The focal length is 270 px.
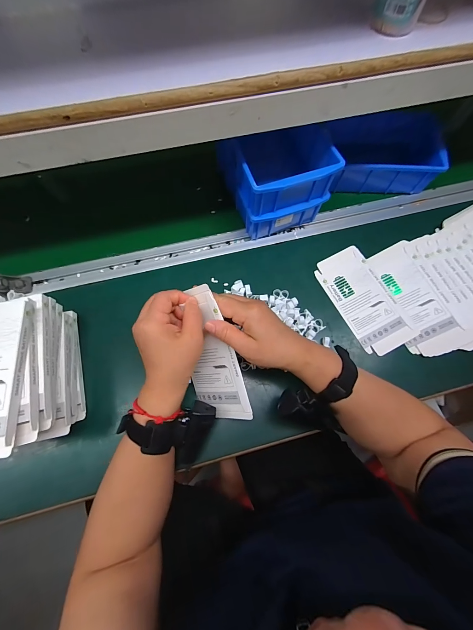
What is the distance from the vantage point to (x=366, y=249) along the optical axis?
0.45 meters

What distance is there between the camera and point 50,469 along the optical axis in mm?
344

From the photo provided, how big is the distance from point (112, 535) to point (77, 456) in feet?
0.38

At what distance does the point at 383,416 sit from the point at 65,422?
1.239 ft

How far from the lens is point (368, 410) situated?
1.033ft

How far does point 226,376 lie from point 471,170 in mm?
898

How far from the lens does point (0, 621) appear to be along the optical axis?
83.2cm

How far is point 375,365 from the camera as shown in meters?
0.41

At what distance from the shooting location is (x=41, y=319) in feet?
1.02

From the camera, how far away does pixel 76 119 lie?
0.25 meters

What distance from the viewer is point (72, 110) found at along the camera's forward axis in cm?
24.4

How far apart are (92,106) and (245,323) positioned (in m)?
0.25

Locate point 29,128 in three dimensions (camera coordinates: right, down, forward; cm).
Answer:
(-18.9, -17.0, 24.8)

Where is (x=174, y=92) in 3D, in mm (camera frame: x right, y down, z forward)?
(-58, -208, 254)

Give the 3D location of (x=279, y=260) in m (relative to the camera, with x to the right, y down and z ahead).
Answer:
(0.072, -0.091, 0.451)

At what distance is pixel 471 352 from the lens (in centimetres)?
40.2

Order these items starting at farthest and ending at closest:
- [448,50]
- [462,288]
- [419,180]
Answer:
[419,180] > [462,288] > [448,50]

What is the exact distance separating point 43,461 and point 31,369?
5.77 inches

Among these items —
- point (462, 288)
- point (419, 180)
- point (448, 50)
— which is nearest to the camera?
point (448, 50)

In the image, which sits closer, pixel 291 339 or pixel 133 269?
pixel 291 339

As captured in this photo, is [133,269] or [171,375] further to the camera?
[133,269]

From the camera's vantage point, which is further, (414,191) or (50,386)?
(414,191)

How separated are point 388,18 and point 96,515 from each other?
598 mm
